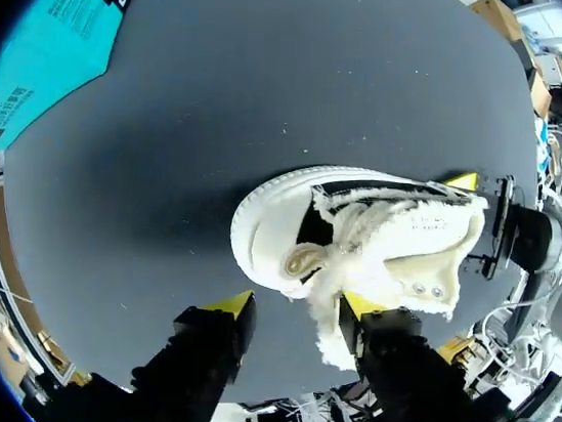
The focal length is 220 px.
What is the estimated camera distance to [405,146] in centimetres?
18.5

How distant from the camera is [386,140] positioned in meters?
0.183

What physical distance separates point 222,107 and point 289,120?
0.058 meters

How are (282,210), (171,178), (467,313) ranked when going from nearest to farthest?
(282,210), (171,178), (467,313)

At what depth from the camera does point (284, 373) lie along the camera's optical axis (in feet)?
0.768

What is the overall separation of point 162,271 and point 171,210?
6.6 cm

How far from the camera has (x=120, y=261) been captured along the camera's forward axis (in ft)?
0.597

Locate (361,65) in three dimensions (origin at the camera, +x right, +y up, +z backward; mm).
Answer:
(75, 142, -164)

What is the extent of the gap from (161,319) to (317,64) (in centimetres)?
31.1

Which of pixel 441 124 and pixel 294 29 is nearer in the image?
pixel 294 29

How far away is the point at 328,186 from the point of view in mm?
146

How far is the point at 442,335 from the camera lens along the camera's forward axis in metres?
0.266

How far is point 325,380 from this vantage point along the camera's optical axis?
0.814ft

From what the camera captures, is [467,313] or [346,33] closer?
[346,33]

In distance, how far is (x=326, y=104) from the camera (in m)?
0.171

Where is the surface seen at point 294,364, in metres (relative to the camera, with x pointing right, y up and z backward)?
(0.013, -0.200, -0.232)

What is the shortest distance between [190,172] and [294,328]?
193 millimetres
